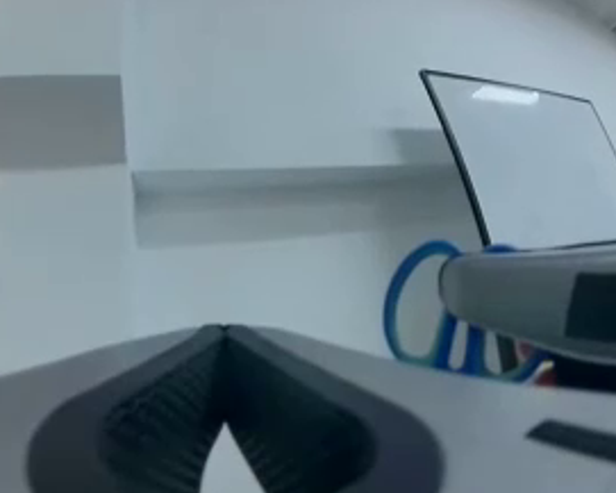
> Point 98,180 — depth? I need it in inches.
Approximately 24.9 in.
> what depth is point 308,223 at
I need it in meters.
Approximately 1.015 m.
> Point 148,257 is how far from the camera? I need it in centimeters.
Approximately 81.7 cm.
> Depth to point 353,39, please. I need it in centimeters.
Approximately 108.8 cm.
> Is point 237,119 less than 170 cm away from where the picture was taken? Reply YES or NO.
YES.
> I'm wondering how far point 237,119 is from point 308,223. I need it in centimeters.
Approximately 36.7 cm.
